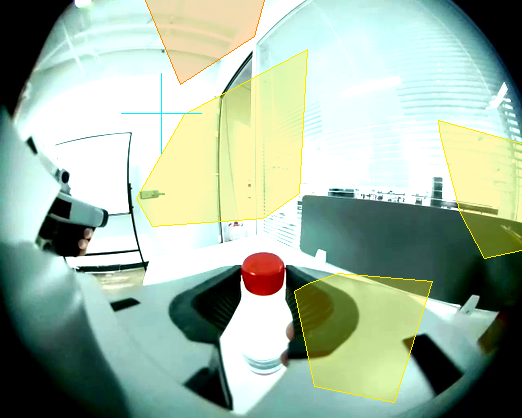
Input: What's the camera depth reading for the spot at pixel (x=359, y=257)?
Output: 12.2 in
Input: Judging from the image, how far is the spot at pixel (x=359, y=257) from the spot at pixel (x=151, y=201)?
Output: 62.5 in
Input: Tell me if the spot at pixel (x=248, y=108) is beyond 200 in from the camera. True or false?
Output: False
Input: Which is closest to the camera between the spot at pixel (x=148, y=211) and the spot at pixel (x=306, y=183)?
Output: The spot at pixel (x=306, y=183)
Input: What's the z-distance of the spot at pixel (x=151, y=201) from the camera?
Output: 38.9 in
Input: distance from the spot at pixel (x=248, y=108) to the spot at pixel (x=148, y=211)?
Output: 89.6 in
